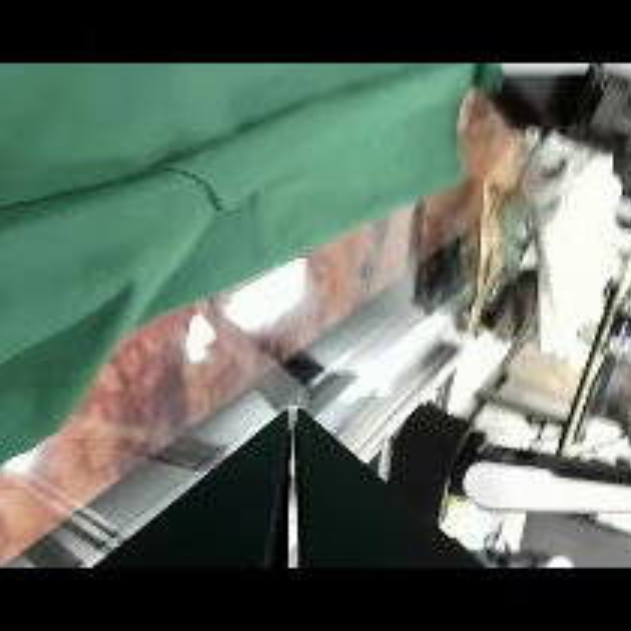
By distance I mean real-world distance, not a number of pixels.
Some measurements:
<question>What distance is there between the spot at pixel (256, 286) and the spot at pixel (605, 431)? No need to be exact.</question>
<answer>Straight-line distance, the spot at pixel (256, 286) to the spot at pixel (605, 431): 305cm.</answer>
<question>Find the depth of the spot at pixel (605, 431). No need to be exact.</question>
<answer>The estimated depth of the spot at pixel (605, 431) from the camera is 320cm.</answer>
<question>What's the z-distance of the spot at pixel (250, 350) from the camera? No need to be exact.</question>
<answer>The distance from the camera to the spot at pixel (250, 350) is 53cm.</answer>
<question>Checking: how far is the spot at pixel (256, 286) from my camera right now? No need to be exact.</question>
<answer>The distance from the camera to the spot at pixel (256, 286) comes out to 50cm.</answer>
<question>When you look at this picture and think about how far things are from the camera, which would you say is nearer, the spot at pixel (527, 151) or the spot at pixel (103, 208)?</question>
<answer>Of the spot at pixel (527, 151) and the spot at pixel (103, 208), the lower depth value goes to the spot at pixel (103, 208).</answer>
<question>Can you tell how far the spot at pixel (88, 244) is from the camera? No need to be exact.</question>
<answer>The camera is separated from the spot at pixel (88, 244) by 30cm.</answer>
